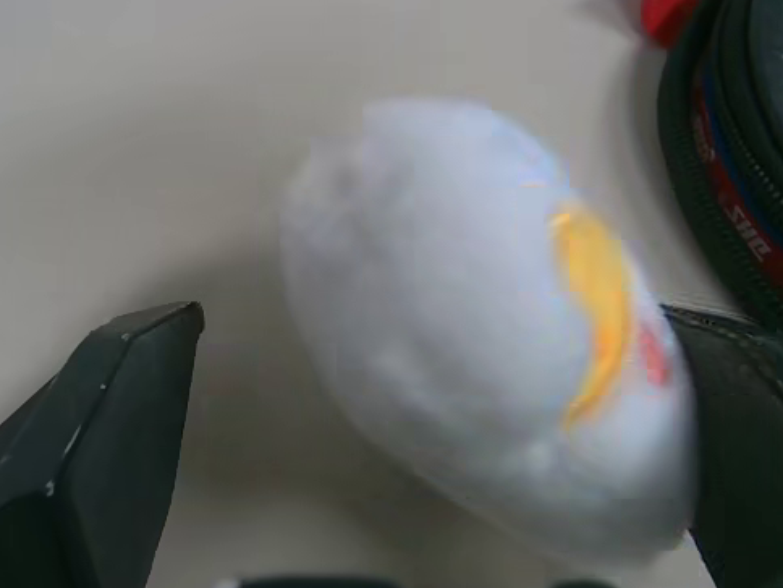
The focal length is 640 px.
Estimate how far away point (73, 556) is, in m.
0.061
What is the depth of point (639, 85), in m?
0.164
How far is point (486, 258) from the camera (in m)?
0.069
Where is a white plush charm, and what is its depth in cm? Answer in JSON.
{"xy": [474, 315], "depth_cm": 6.8}
